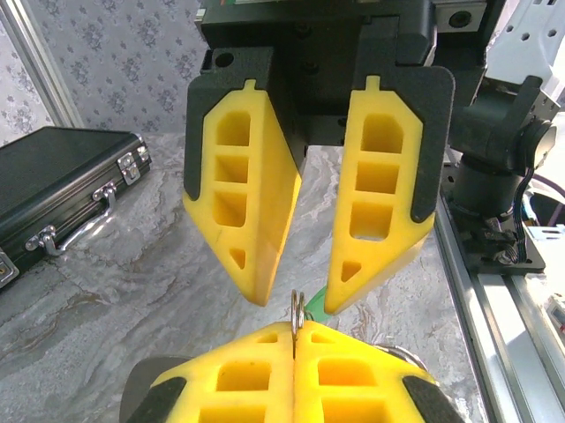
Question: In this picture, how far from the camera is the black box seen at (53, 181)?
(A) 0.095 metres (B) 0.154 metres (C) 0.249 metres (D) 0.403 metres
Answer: (D) 0.403 metres

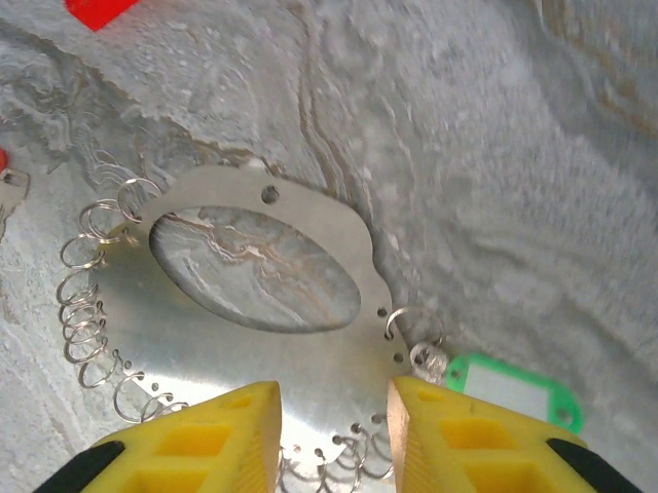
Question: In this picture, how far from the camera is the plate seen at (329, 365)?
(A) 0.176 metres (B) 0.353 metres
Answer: (A) 0.176 metres

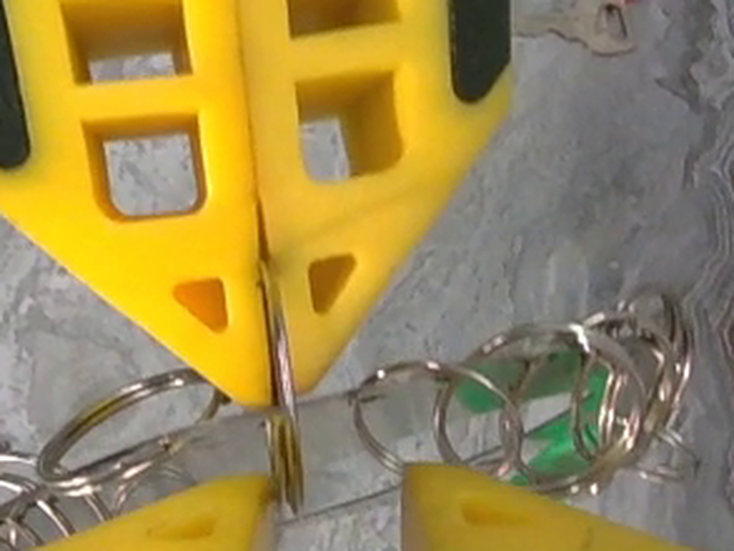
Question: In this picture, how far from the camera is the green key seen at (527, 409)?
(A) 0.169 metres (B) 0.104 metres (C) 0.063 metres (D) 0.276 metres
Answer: (D) 0.276 metres

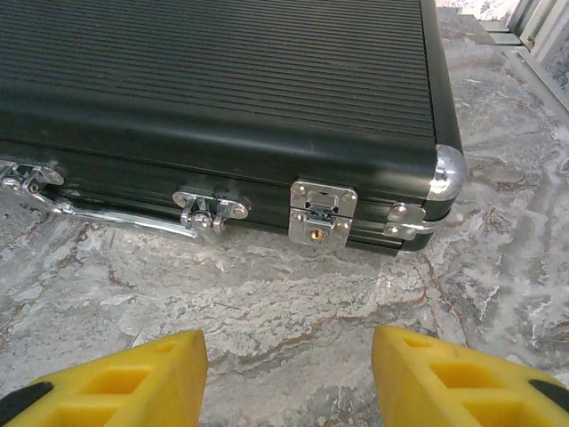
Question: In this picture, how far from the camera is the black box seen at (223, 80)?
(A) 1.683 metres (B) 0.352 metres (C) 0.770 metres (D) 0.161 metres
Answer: (D) 0.161 metres

